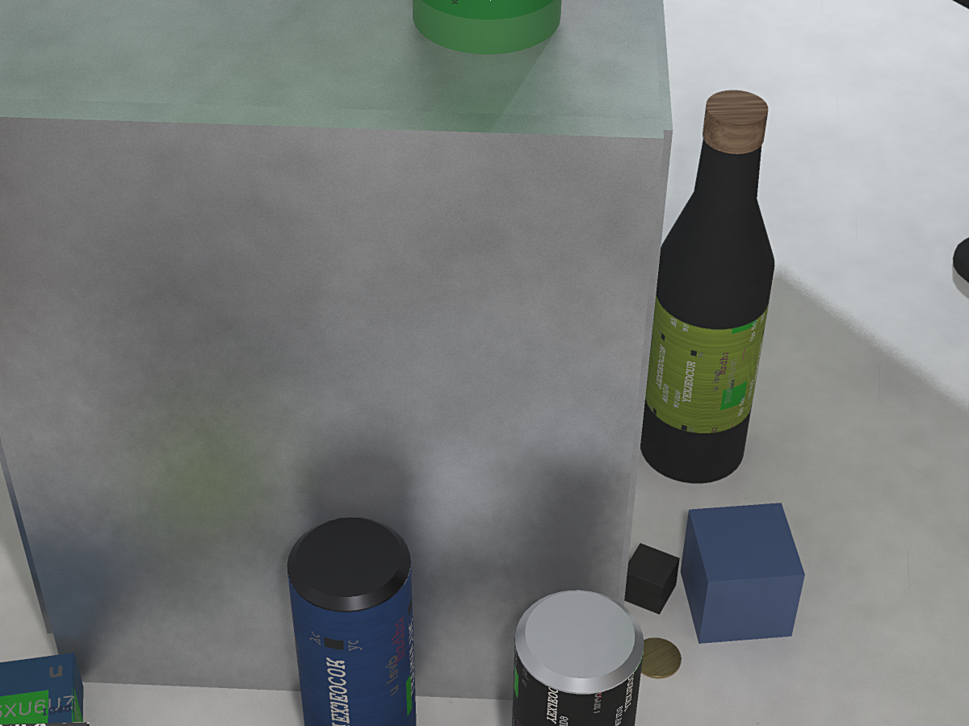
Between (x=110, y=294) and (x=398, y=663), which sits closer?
(x=110, y=294)

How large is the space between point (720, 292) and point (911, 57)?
1.712ft

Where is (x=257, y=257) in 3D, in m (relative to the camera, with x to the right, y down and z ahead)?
(-0.087, -0.040, 0.619)

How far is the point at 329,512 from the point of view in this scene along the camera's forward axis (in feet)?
2.34

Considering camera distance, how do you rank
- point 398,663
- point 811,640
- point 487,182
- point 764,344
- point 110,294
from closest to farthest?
point 487,182, point 110,294, point 398,663, point 811,640, point 764,344

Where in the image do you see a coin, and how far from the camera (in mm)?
[660,658], 818 mm

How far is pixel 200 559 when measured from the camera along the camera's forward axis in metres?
0.74

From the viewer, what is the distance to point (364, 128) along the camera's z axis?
1.895ft

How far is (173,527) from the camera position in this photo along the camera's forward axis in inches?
28.56

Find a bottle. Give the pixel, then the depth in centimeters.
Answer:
[711, 304], 82.4 centimeters

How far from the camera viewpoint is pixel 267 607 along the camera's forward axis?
76.0cm

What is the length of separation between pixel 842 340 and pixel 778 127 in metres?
0.24

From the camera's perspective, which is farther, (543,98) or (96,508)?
(96,508)

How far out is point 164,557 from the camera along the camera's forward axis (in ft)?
2.43

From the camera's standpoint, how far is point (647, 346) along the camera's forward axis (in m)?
0.65

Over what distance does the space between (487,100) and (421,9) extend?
0.05 m

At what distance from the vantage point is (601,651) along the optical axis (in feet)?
2.15

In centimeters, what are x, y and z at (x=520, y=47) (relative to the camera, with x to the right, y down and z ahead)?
(1.4, -12.0, 61.8)

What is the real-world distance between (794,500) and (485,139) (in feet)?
1.31
